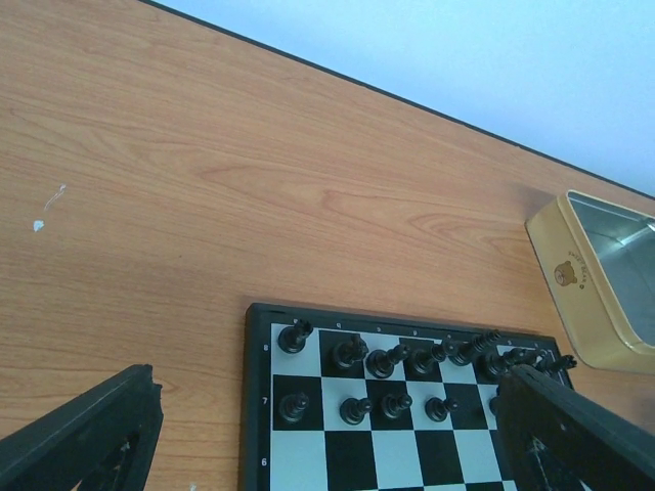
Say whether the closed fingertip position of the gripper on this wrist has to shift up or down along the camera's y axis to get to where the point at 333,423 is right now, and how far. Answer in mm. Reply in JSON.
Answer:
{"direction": "down", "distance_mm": 72}

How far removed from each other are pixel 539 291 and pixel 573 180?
268 mm

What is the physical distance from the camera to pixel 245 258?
0.969ft

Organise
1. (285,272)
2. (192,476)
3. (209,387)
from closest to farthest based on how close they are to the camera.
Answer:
(192,476), (209,387), (285,272)

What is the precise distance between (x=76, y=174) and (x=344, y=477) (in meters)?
0.264

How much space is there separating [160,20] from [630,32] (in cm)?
53.6

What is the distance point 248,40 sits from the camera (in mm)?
473

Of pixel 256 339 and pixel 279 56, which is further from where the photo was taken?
pixel 279 56

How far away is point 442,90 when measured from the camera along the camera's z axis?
53.8 cm

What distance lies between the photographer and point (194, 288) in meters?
0.267

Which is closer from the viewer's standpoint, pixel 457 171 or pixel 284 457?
pixel 284 457

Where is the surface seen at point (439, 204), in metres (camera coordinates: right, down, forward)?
(0.122, -0.045, 0.425)

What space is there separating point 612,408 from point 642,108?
0.438 meters

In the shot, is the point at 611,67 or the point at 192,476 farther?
the point at 611,67

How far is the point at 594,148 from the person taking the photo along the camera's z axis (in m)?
0.624

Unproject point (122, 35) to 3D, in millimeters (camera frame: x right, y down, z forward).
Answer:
(-189, -198, 371)

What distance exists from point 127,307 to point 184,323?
0.035 meters

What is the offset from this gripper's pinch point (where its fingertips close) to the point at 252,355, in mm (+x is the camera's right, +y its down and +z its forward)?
(-45, 31, 148)

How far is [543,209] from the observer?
1.485 feet

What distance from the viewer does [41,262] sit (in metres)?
0.237

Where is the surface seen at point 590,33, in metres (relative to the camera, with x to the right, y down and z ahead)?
(0.317, -0.255, 0.472)

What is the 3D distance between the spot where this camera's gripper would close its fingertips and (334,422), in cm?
16.1

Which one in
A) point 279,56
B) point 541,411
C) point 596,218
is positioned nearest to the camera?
point 541,411

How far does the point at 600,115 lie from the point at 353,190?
1.432 ft

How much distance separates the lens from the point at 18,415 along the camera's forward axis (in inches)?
7.70

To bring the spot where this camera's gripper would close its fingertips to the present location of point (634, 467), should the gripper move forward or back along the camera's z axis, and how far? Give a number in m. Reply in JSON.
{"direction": "back", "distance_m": 0.042}

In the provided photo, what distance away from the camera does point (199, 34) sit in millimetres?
417
